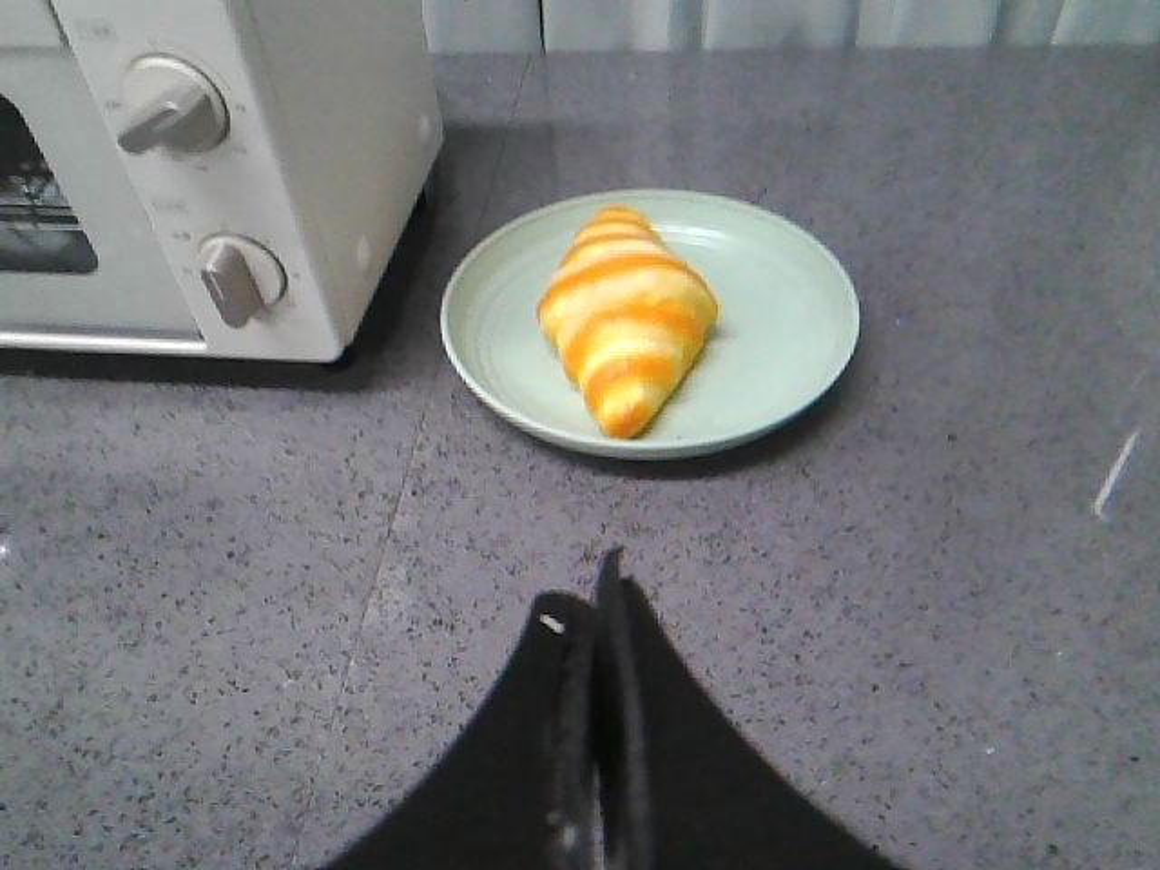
(1) how wide would u say the bread near (626, 312) is
Reply in plain English.
Solution: It's about 7.3 cm across.
